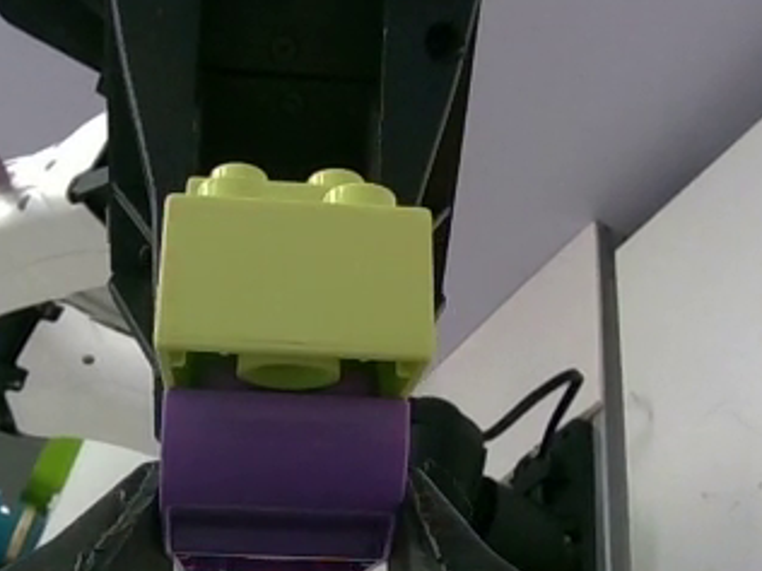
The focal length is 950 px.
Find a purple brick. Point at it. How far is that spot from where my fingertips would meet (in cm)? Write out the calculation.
Where the fingertips would meet: pixel (281, 483), depth ≈ 14.9 cm
Purple brick: pixel (278, 480), depth ≈ 11.8 cm
Ahead = object depth − fingertip depth = 11.8 − 14.9 = -3.1 cm
Right of the fingertips ≈ 0.1 cm
Down from the fingertips ≈ -0.4 cm
Straight-line distance = √(ahead² + right² + down²) = √((-3.1)² + 0.1² + (-0.4)²) = 3.1 cm
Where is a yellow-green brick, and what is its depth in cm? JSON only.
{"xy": [297, 287], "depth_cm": 10.6}
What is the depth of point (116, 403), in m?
0.505
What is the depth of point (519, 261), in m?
0.790
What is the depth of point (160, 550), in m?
0.128
